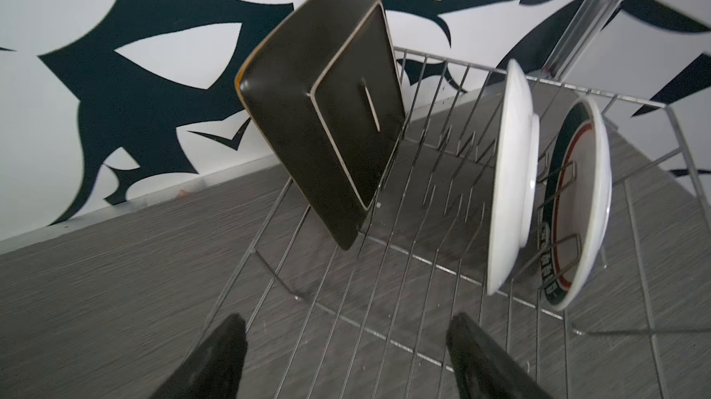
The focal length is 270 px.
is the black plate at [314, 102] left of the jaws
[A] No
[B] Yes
[B]
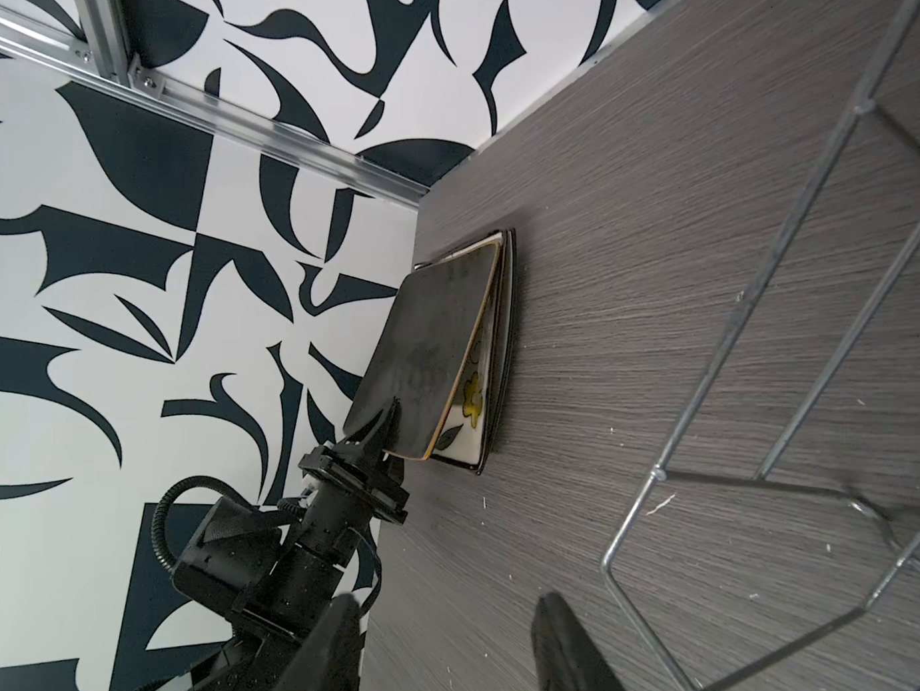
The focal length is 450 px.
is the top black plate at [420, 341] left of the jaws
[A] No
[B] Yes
[B]
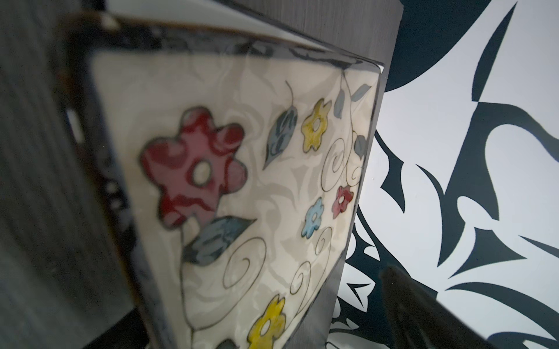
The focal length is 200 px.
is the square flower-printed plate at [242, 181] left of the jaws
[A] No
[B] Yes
[B]
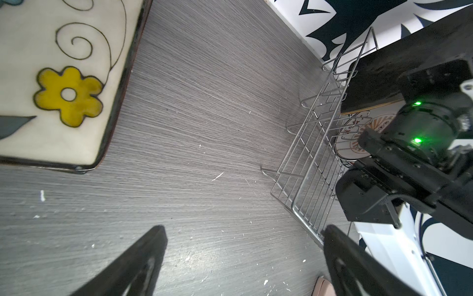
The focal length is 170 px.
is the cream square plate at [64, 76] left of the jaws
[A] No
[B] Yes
[B]
